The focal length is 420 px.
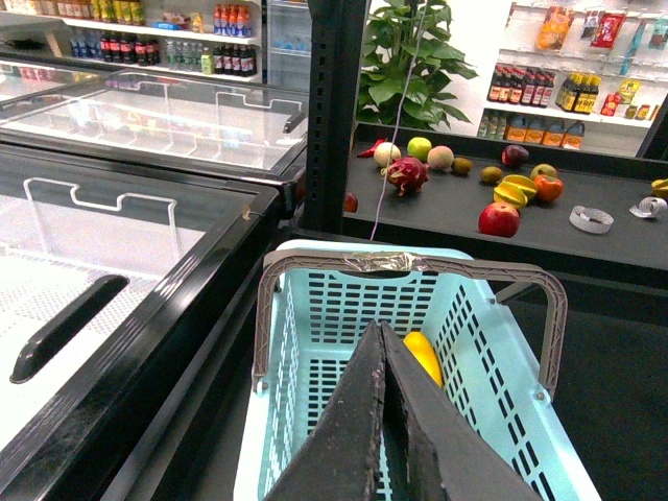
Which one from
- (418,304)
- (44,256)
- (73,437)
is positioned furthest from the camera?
(44,256)

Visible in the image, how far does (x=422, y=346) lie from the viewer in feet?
2.057

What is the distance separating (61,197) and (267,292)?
0.732 m

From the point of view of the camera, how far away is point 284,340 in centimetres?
50.7

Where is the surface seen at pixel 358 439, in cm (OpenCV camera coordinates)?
(0.3, 3.0, 6.3)

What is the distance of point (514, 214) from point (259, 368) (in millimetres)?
860

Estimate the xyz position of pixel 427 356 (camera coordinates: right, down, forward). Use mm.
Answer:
(132, 164, 611)

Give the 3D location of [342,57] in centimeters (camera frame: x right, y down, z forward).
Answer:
(0.6, -33.8, 73.1)

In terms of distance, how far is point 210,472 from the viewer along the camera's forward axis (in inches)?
19.52

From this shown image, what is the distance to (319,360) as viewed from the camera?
66.2cm

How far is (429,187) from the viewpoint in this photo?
1.306m

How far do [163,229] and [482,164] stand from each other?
1.135 meters

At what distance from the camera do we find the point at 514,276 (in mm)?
383

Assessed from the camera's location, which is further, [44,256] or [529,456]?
[44,256]

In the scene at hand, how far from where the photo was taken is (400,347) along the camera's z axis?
0.086 m

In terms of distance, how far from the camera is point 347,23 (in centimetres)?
70.4

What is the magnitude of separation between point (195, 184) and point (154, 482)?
57.5 cm

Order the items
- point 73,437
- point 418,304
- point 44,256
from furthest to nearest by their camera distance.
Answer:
point 44,256
point 418,304
point 73,437

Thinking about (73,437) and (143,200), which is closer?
(73,437)

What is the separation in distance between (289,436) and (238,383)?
0.137 metres

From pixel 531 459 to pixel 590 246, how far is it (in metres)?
0.857

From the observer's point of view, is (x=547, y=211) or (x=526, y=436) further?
(x=547, y=211)

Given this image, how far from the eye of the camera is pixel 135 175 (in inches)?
33.38
